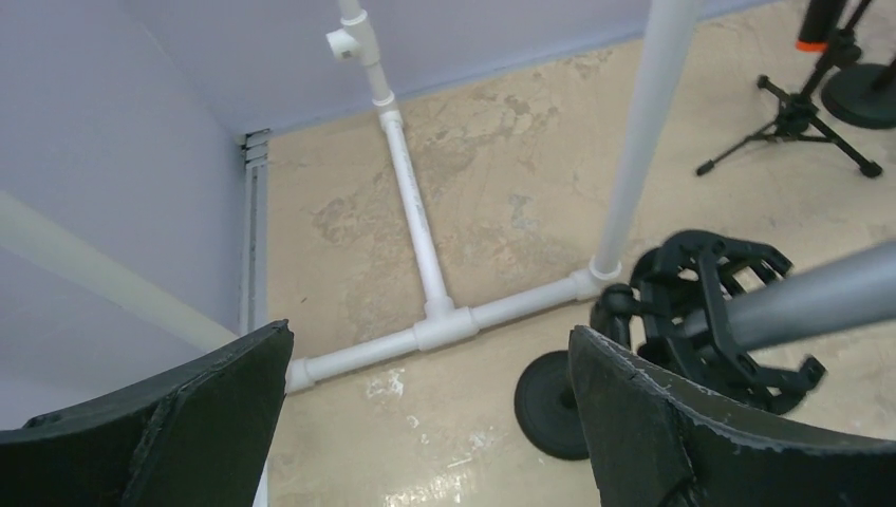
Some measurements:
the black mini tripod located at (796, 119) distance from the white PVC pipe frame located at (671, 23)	407 mm
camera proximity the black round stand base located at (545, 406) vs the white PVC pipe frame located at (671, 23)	the white PVC pipe frame
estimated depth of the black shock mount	231 mm
